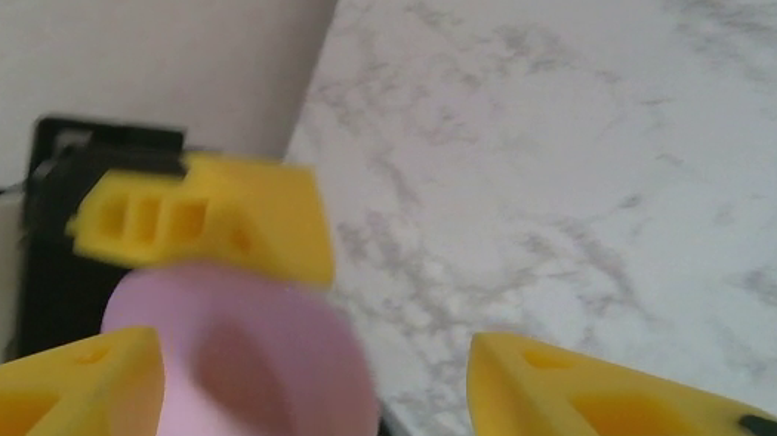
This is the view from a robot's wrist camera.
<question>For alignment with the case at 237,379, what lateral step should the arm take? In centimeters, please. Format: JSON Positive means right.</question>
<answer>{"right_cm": -1.3}</answer>
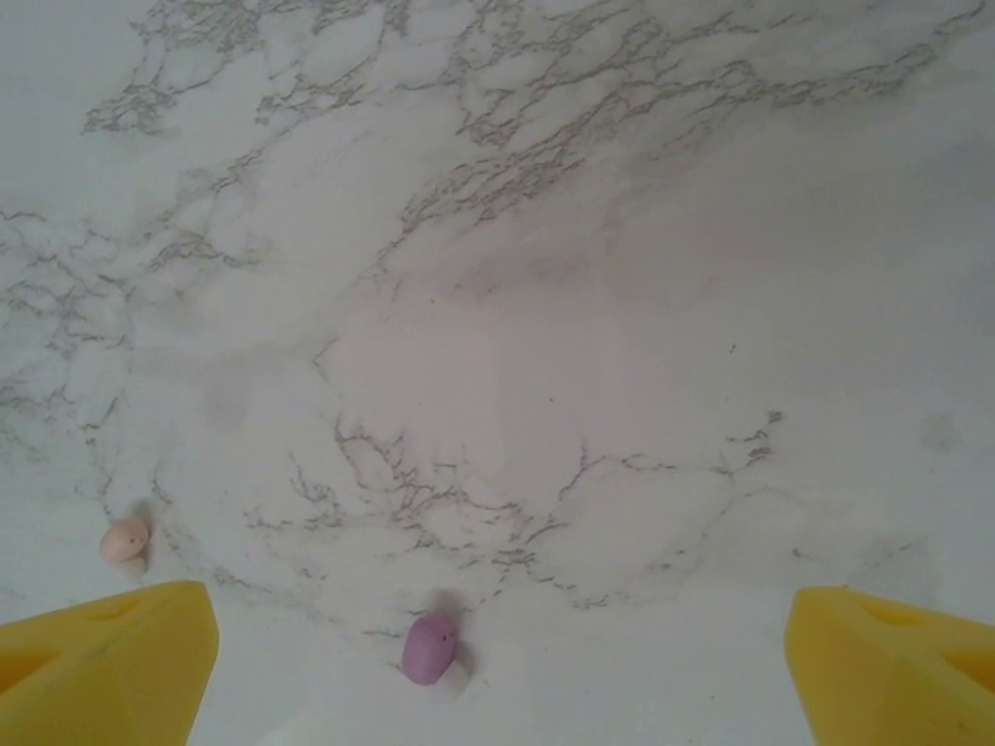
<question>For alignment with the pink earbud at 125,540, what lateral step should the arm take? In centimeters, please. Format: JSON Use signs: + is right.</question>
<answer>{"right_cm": -15.8}</answer>
